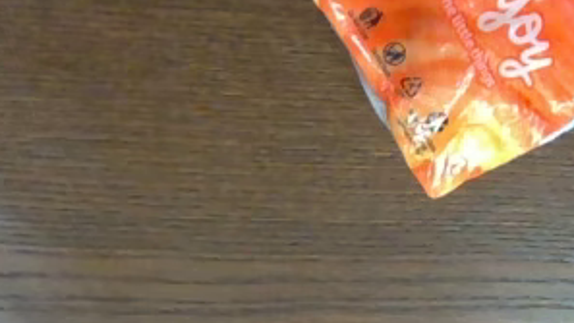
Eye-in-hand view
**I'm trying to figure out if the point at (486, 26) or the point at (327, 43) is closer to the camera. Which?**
point at (486, 26)

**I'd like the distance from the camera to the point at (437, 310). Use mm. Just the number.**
171

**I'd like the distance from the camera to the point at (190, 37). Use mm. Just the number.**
161

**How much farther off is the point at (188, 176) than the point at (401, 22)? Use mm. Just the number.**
47

